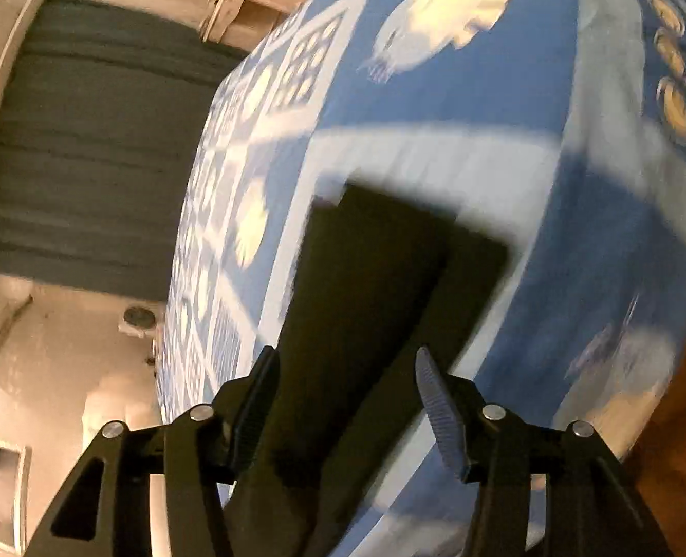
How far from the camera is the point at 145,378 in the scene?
6.014 feet

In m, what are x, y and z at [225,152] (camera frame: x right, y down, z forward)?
(-0.273, -0.289, 0.653)

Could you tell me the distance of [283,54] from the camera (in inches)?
17.25

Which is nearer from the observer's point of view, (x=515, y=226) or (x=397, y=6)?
(x=515, y=226)

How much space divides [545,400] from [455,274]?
0.071 m

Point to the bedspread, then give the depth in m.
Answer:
(450,110), 0.149 m

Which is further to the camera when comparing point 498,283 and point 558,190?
point 498,283

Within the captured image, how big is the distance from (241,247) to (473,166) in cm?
34.2

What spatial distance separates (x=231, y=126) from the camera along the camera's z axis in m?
0.663

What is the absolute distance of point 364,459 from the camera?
0.159m

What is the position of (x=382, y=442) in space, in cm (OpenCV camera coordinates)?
(2.1, 8.9, 15.4)

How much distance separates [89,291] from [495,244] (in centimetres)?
358.7

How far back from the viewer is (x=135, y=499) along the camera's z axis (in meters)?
0.048

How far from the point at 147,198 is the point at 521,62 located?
3144 millimetres

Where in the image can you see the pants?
(373, 289)

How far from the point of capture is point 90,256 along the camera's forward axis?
2.382m

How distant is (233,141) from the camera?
60.2 cm

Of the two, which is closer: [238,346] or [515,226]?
[515,226]

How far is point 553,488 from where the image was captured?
4.6cm
